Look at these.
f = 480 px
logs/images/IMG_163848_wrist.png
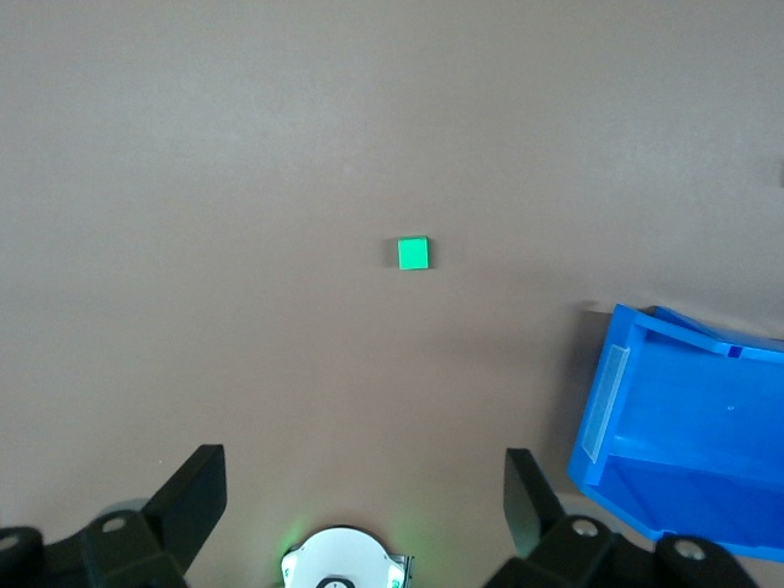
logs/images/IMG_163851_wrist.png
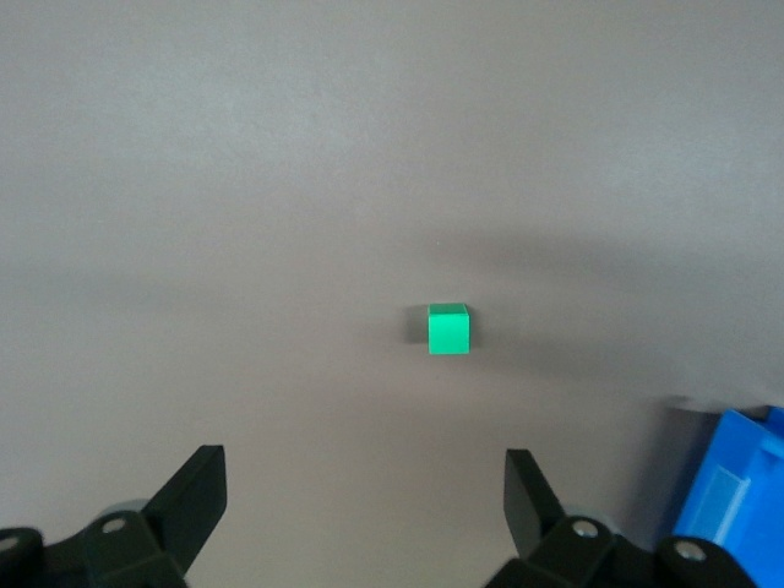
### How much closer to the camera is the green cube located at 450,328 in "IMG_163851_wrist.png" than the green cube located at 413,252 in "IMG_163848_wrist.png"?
6.9 inches.

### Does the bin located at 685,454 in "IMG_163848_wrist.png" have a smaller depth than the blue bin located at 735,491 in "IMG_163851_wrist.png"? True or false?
False.

